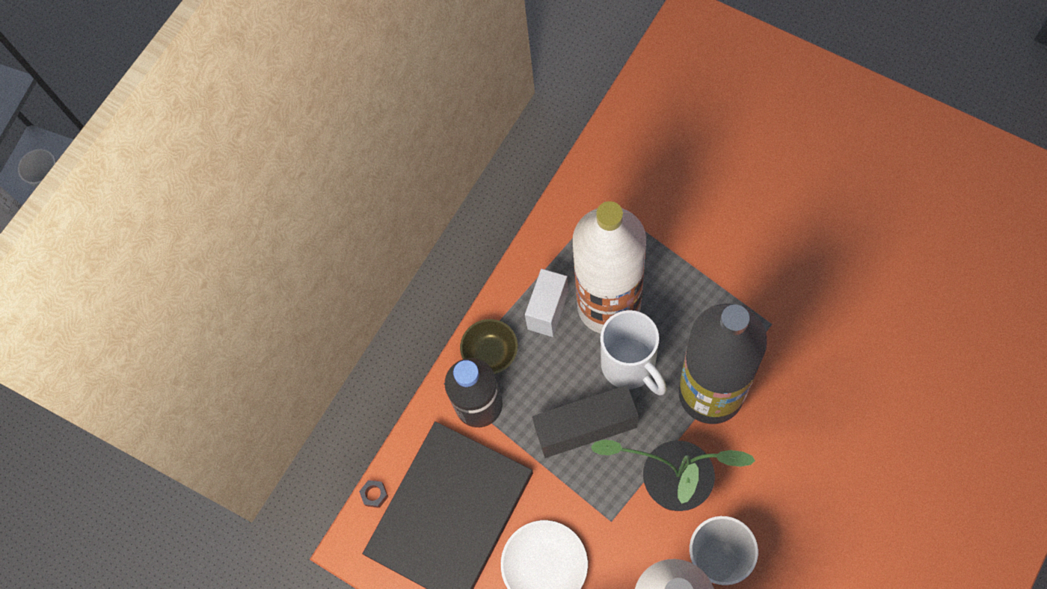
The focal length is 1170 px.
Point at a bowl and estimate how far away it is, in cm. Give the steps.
Position in the image: (544, 557)
Edges: (502, 554), (585, 554)
Span in the image = 585 - 502 = 83 px
Physical span ≈ 10.7 cm
Depth = focal length · physical span / span in the image = 1170 · 10.7 / 83 = 150.8 cm
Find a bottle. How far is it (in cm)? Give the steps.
Position in the image: (721, 362)
Edges: (686, 352), (755, 375)
Span in the image = √((755 - 686)² + (375 - 352)²) = 73 px
Physical span ≈ 8.2 cm
Depth = focal length · physical span / span in the image = 1170 · 8.2 / 73 = 131.4 cm
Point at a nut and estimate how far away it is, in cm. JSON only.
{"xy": [368, 488], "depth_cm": 154.9}
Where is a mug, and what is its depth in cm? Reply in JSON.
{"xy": [630, 346], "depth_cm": 159.7}
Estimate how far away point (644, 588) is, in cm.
125.0
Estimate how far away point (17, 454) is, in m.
2.25
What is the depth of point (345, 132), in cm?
173.2
